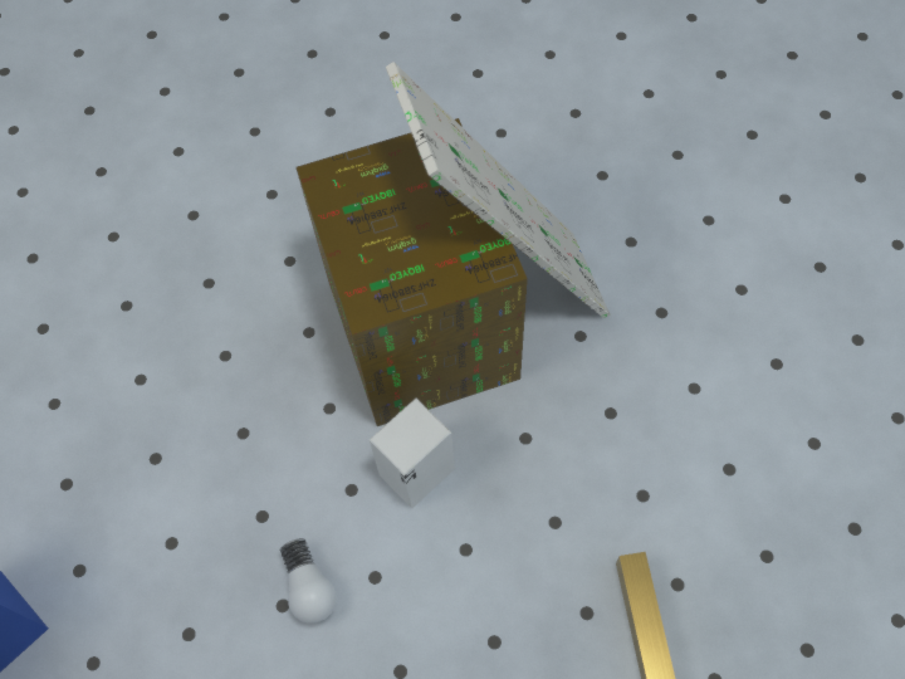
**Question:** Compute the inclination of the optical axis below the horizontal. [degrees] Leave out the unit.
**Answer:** 65

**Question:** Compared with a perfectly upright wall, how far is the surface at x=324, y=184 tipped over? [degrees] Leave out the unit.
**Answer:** 90

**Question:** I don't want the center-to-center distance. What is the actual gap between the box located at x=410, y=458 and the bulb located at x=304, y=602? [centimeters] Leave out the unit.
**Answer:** 6.0

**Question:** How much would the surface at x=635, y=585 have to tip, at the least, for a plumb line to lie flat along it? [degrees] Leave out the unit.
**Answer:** 90

